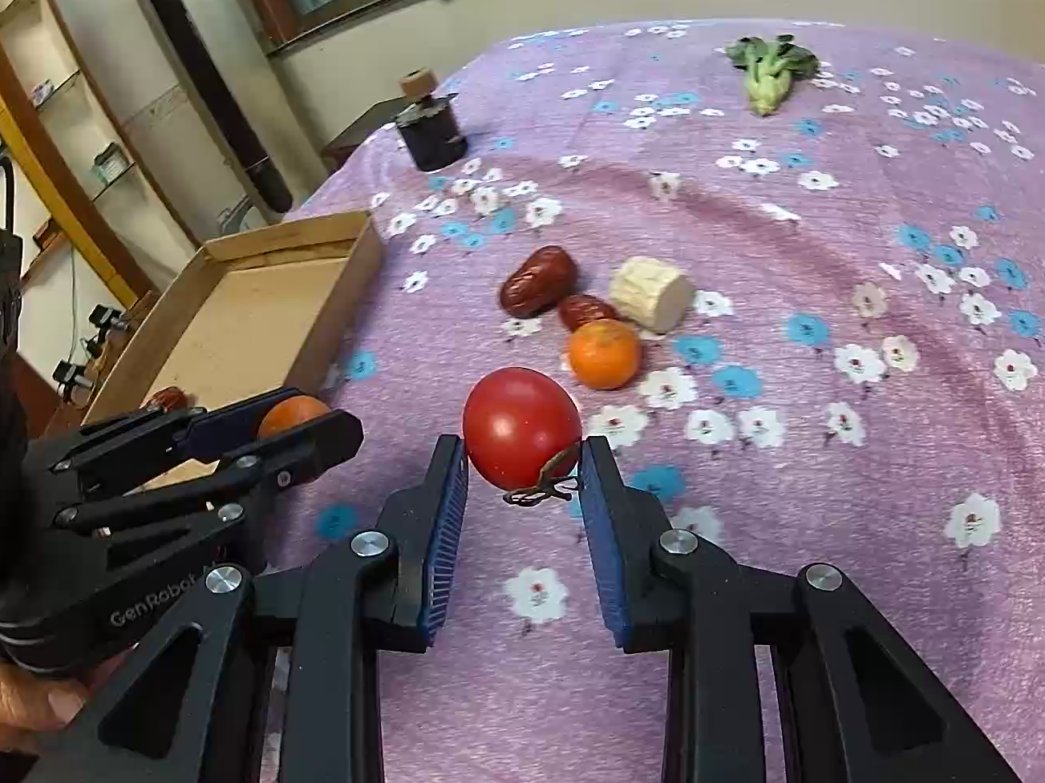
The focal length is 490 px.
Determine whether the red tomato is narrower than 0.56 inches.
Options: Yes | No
No
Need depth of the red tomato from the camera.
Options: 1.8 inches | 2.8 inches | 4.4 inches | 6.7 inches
4.4 inches
